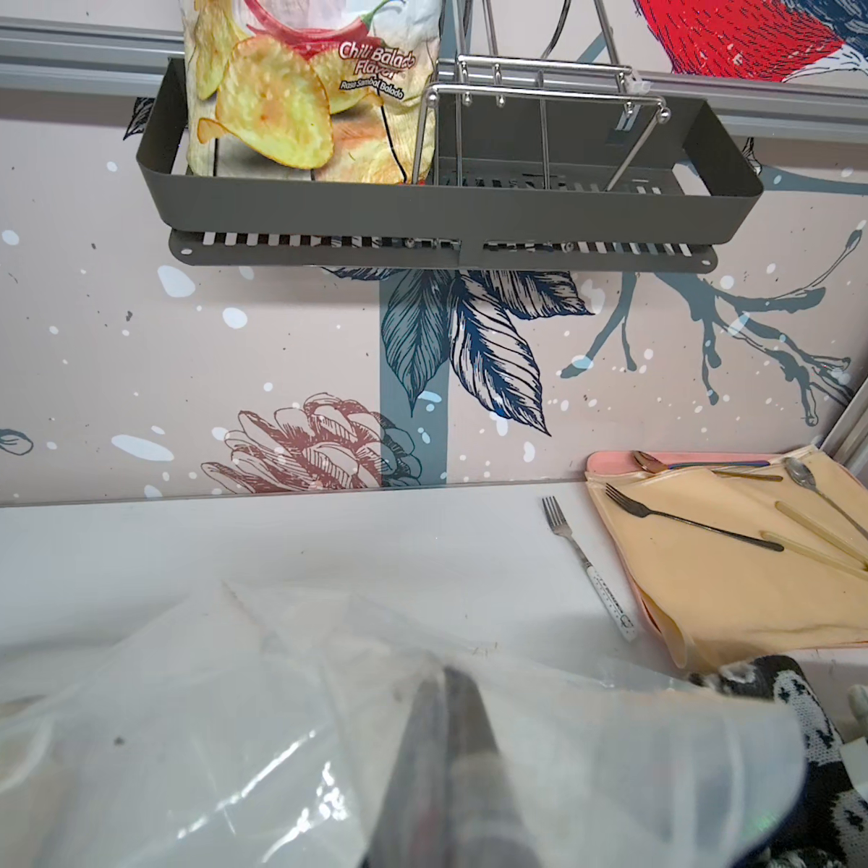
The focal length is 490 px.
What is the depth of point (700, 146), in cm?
38.9
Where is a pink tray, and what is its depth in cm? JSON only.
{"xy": [606, 462], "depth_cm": 66.8}
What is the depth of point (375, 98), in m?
0.302
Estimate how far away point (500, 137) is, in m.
0.368
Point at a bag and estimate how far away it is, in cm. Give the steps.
Location: (307, 77)
Endpoints: (186, 91), (422, 91)
Span in the image = 422 - 186 = 236 px
True span ≈ 14.0 cm
Depth = focal length * true span / span in the image = 490 * 14.0 / 236 = 29.1 cm
